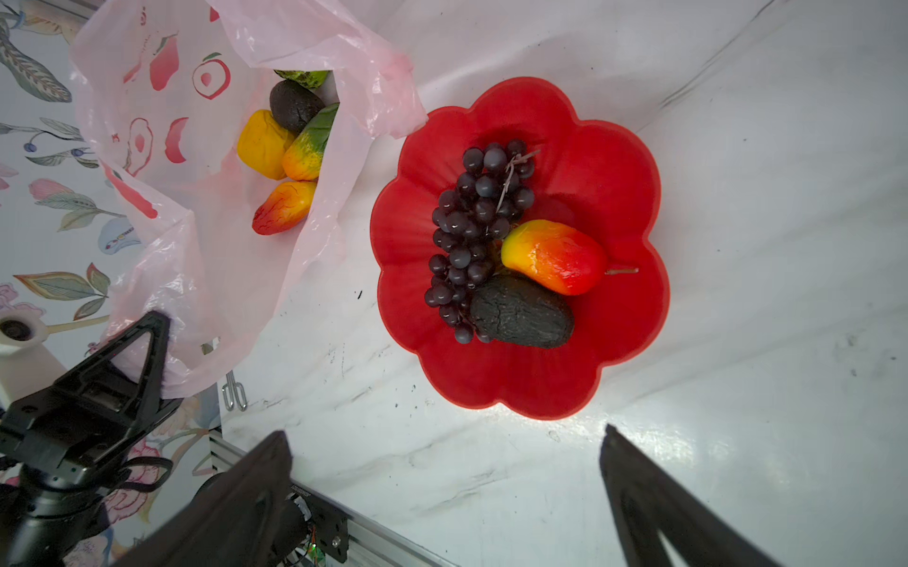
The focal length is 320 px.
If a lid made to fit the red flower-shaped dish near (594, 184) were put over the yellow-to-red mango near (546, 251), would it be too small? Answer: No
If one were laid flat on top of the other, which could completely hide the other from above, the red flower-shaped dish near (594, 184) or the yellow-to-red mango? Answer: The red flower-shaped dish
